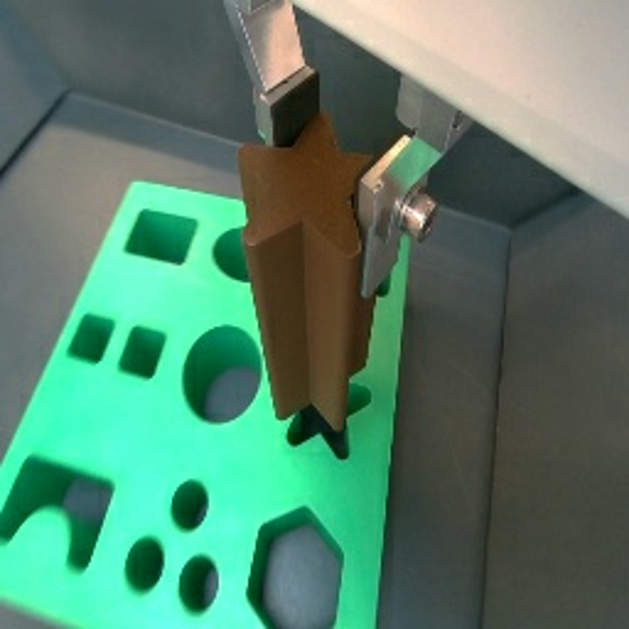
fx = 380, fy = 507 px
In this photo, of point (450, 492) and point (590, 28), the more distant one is point (450, 492).
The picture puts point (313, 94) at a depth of 0.133 meters.
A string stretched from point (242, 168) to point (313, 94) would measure 0.032 meters.
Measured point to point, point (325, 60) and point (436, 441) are 0.244 meters apart.
